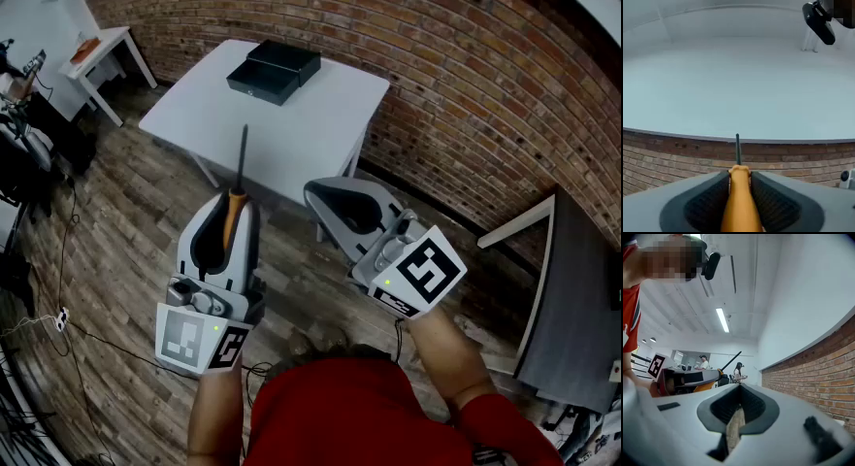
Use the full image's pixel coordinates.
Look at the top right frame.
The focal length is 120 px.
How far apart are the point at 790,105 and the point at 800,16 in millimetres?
1492

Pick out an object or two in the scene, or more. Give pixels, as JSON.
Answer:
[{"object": "screwdriver", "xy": [744, 223]}]

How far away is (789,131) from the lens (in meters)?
0.857

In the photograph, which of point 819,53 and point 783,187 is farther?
point 819,53

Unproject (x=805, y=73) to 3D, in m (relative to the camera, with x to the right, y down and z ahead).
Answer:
(0.752, -0.475, 1.197)

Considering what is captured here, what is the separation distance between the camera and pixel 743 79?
115.7 centimetres

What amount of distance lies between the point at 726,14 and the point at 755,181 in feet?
6.758

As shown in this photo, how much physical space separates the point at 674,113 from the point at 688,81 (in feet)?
1.371

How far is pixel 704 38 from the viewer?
1707 millimetres

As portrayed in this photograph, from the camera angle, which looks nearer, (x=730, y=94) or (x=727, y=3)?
(x=730, y=94)

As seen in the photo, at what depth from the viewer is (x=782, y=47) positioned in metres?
1.494

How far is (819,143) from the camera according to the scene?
92.0 centimetres

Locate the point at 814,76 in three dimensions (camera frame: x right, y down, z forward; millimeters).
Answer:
(851, -448, 1175)

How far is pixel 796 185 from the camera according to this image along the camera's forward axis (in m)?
0.075

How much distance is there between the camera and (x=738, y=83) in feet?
3.732

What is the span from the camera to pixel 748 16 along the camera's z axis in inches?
56.86

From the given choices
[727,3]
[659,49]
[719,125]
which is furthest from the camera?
[659,49]

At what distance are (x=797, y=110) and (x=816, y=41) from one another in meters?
1.242
